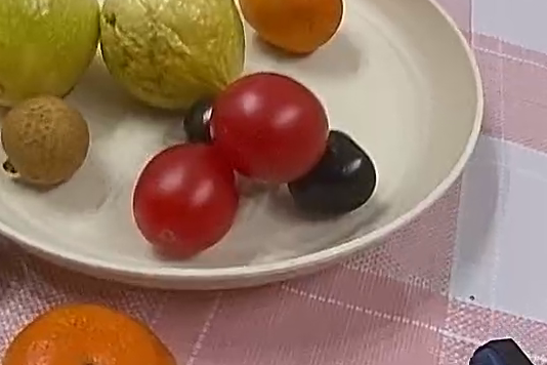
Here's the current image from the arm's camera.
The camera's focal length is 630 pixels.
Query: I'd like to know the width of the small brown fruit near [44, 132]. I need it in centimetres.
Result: 2.6 centimetres
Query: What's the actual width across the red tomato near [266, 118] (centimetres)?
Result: 2.8 centimetres
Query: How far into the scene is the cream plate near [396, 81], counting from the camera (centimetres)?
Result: 23.1 centimetres
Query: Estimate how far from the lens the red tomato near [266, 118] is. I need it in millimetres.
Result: 158 millimetres
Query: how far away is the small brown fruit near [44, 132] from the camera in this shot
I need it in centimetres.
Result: 17.4 centimetres
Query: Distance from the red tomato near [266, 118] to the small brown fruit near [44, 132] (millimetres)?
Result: 63 millimetres
